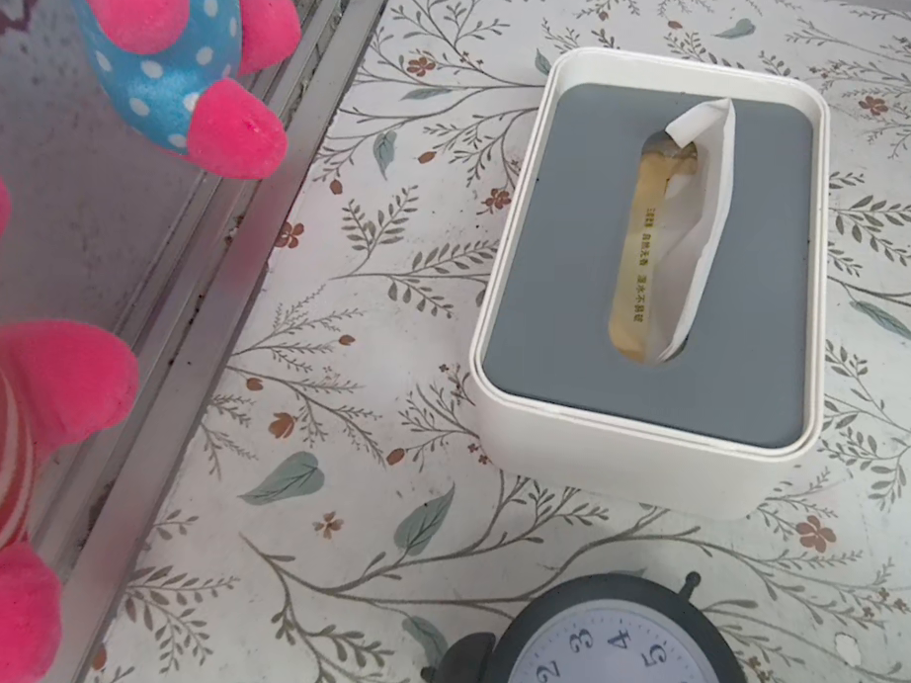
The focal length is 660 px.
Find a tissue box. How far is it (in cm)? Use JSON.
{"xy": [682, 434], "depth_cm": 21.5}
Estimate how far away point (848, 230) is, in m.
0.33
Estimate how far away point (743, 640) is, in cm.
24.3
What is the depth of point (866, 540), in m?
0.26
